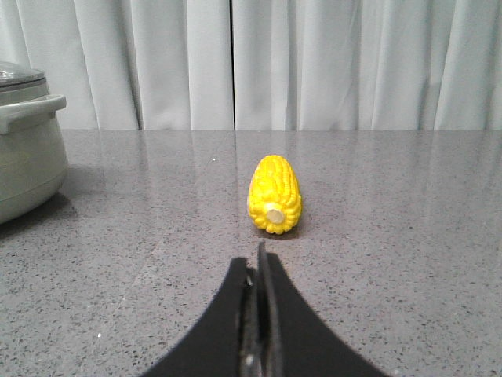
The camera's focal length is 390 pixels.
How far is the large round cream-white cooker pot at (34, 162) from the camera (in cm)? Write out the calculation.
Physical span: about 14.1 cm
Edges: (33, 70), (33, 207)
Span in the image = 207 - 70 = 137 px
Depth = focal length * physical span / span in the image = 390 * 14.1 / 137 = 40.1 cm
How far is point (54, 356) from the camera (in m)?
0.232
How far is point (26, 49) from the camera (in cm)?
75.0
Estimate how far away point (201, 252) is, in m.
0.339
